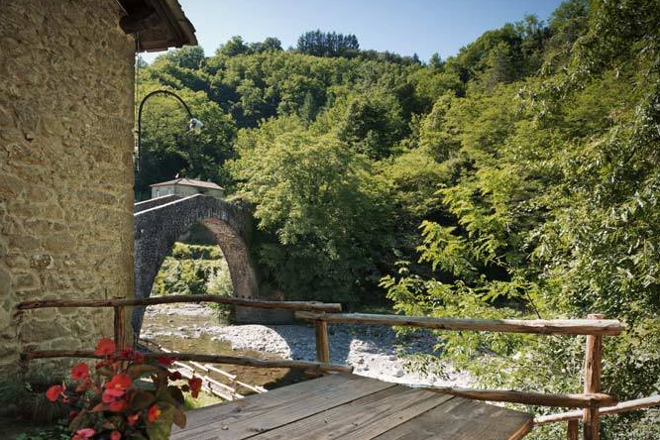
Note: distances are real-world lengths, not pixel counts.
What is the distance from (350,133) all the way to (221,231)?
11.2 metres

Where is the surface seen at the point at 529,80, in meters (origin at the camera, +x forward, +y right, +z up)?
(6.66, 2.99, 2.09)

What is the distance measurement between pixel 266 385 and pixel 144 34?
22.2 feet

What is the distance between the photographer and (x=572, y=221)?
3.79m

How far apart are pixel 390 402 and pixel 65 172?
3.11 meters

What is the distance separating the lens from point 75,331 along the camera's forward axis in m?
3.44

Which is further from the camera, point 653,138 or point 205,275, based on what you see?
point 205,275

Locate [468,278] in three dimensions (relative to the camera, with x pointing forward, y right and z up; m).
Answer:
(6.75, 2.13, -0.92)

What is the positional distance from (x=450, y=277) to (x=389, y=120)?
10.9 m

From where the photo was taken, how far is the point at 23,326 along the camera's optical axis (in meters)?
3.04

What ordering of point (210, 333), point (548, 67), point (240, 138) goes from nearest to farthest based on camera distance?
point (548, 67)
point (210, 333)
point (240, 138)

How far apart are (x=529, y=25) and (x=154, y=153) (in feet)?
85.0

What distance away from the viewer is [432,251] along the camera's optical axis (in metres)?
6.26

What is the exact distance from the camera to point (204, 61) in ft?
132

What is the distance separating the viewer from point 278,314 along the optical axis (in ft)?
52.3

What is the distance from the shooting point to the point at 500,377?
219 inches

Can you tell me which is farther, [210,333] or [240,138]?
[240,138]

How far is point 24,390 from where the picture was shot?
2892 millimetres

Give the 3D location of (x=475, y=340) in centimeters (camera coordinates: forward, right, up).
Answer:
(547, 182, -152)

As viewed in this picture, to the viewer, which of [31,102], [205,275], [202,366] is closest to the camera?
[31,102]

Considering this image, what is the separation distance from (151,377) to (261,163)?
14831 mm

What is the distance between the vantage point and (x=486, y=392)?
2.23 metres
